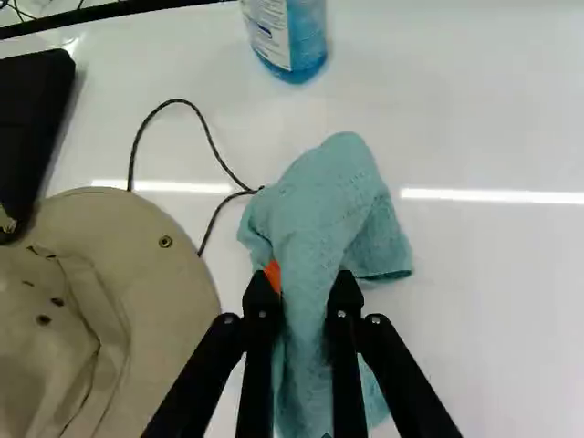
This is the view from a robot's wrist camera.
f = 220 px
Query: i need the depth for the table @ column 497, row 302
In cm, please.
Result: 18.6 cm
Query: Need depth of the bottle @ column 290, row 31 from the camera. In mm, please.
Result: 203 mm
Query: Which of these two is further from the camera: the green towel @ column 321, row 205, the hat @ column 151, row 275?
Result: The hat
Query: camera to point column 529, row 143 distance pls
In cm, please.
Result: 21.7 cm
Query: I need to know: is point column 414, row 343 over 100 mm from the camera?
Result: Yes
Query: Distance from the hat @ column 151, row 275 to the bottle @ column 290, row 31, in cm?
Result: 26.8 cm
